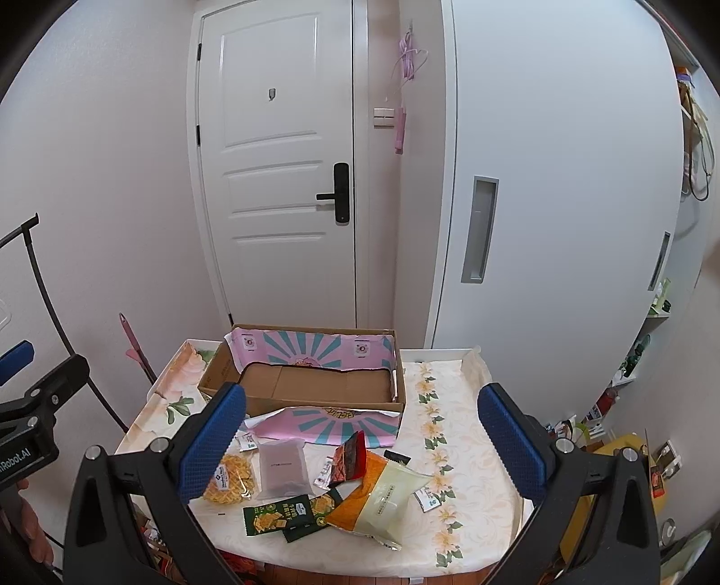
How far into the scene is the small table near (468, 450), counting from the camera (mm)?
I'd estimate 377 mm.
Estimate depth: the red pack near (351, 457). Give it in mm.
Approximately 335 mm.
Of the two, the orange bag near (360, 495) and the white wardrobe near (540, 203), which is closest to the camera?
I'd say the orange bag.
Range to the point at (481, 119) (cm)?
Close to 33.4 cm.
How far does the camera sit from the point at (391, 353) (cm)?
About 50.5 cm.
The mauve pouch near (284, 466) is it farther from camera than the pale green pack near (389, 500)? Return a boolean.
true
